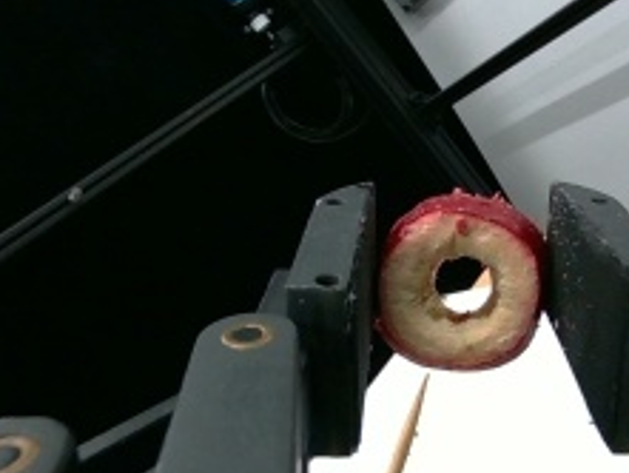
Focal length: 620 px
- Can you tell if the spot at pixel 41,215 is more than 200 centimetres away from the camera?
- No.
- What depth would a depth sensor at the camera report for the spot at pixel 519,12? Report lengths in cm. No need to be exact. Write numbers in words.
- One hundred fifty-one centimetres.
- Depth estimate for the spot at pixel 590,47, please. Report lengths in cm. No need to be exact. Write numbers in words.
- One hundred forty-five centimetres.
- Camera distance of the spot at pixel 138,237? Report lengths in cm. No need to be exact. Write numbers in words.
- One hundred thirty-five centimetres.
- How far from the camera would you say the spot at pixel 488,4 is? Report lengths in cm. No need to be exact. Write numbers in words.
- One hundred fifty-six centimetres.
